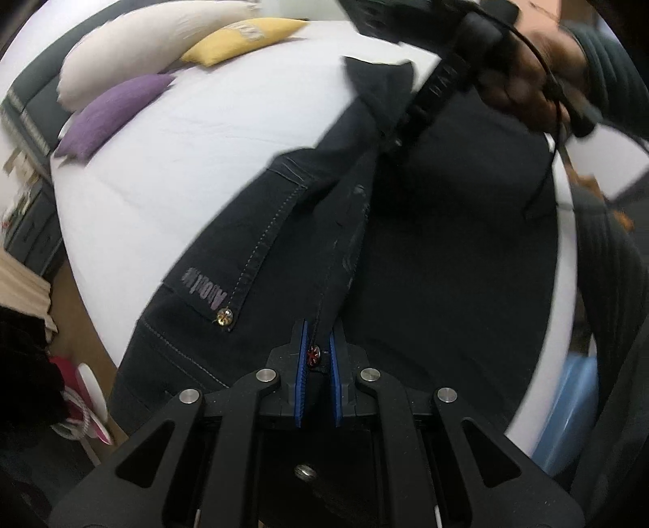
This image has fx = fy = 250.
Input: Does the camera see the point at [121, 187] from a shorter distance than the point at [152, 80]?
a: Yes
b: No
Output: a: Yes
Input: How far from the camera would you say the point at [473, 135] is?
a: 3 in
b: 10 in
c: 6 in
d: 2 in
Output: b: 10 in
Input: i need the depth for the point at [385, 413]
In inches, please. No need to be exact.
Output: 2 in
Input: Length of the straight line joining the point at [188, 422] and the point at [512, 175]?
a: 15 in
b: 10 in
Output: a: 15 in
Input: distance camera the point at [512, 175]
a: 9 in
b: 4 in
Output: a: 9 in
Input: How far is the point at [188, 422] from where the picture was taken?
a: 2 in
b: 1 in
Output: a: 2 in
Input: Measure the straight-line distance from the point at [213, 407] to the point at [121, 187].
a: 10 in
b: 2 in
c: 21 in
d: 5 in
Output: c: 21 in
